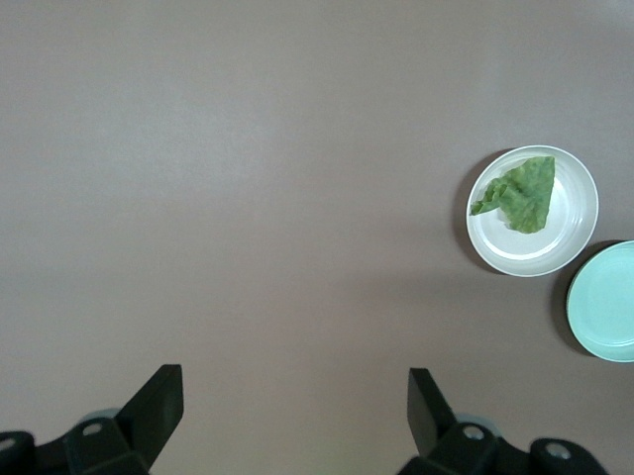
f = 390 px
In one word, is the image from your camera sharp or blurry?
Sharp
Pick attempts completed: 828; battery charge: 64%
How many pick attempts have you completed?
828 pick attempts
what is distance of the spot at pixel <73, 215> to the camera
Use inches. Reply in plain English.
Maybe 23.5 inches.
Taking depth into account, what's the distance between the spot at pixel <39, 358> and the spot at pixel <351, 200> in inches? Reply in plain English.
Somewhere around 22.8 inches.
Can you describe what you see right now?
I see a plain greyish surface with a white plate holding a green leaf, part of a pale turquoise dish below it, and my two black gripper fingers at the bottom.
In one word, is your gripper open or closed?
Open
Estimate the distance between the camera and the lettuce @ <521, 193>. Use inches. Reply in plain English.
It's about 22.5 inches away.
